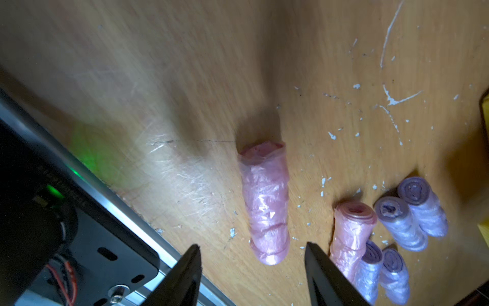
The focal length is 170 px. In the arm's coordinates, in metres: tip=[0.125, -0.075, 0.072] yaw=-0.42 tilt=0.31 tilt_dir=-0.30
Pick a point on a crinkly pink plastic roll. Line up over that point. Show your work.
Crinkly pink plastic roll: pixel (265, 206)
Where the gripper would land: (227, 182)
Offset right in the picture ≈ 0.024 m
Offset up in the picture ≈ -0.007 m
Picture right, in the arm's axes = (cos(yaw), sin(yaw)) = (cos(-0.42), sin(-0.42)) = (0.913, -0.408)
Picture up, in the arm's axes = (-sin(yaw), cos(yaw)) = (0.408, 0.913)
Move = offset right * picture right + offset up * picture up = 0.024 * (0.913, -0.408) + (-0.007) * (0.408, 0.913) = (0.019, -0.016) m
Goal = tip + move = (0.125, -0.075) + (0.019, -0.016) = (0.144, -0.091) m
Length of the move = sqrt(0.019^2 + (-0.016)^2) = 0.025 m
Lined up before the move (within 0.02 m)? 0.025 >= 0.02, so no
